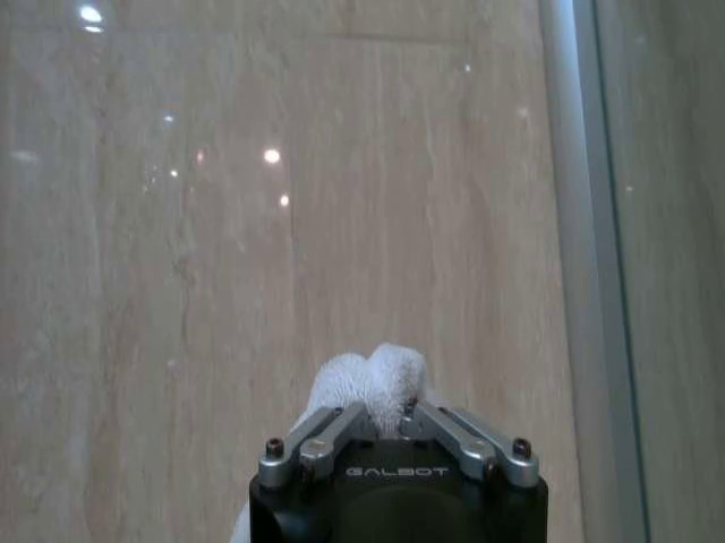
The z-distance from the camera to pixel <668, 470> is 0.376 m.
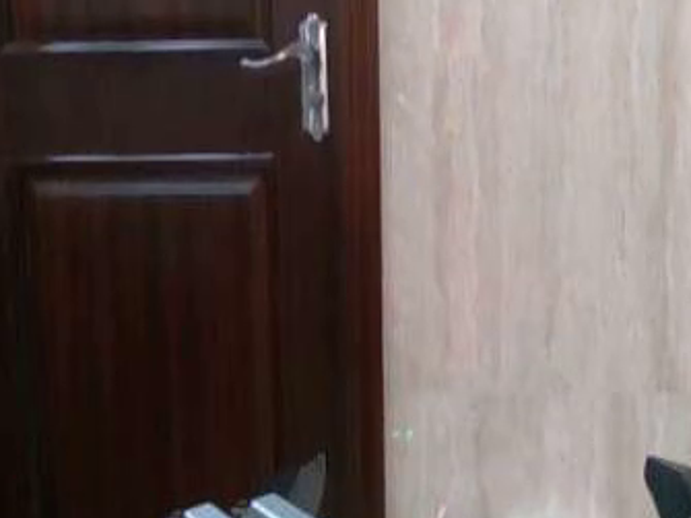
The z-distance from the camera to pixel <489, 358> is 0.988 m.
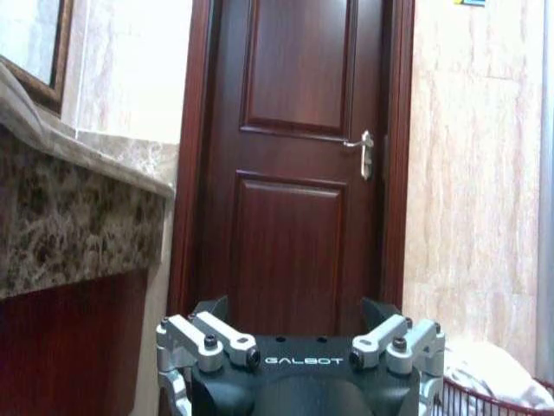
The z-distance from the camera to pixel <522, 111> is 1.053 m.
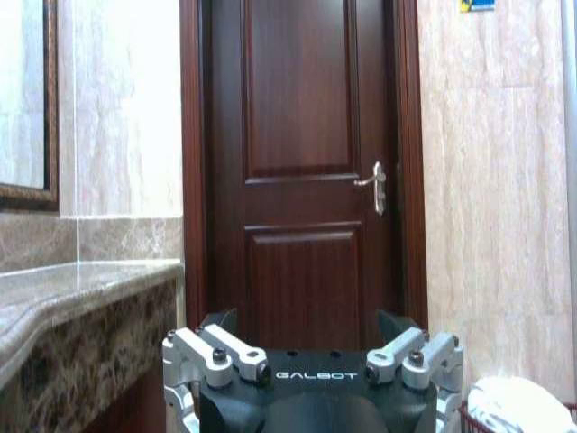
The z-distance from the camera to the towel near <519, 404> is 0.832 m.
